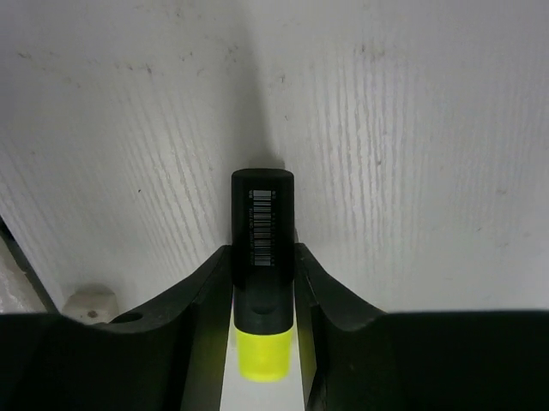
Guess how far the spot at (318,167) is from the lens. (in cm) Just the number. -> 13.8
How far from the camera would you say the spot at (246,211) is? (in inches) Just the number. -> 5.1
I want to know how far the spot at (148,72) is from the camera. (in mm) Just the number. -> 119
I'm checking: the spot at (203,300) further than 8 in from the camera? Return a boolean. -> False
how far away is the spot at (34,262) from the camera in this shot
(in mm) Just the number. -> 152
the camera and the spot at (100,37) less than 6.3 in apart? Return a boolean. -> True
